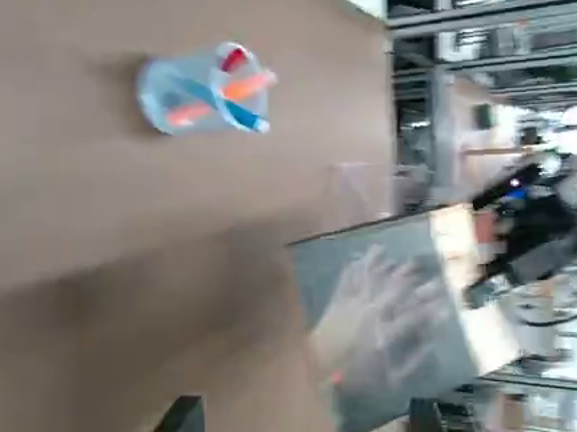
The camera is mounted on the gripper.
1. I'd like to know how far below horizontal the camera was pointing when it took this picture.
30°
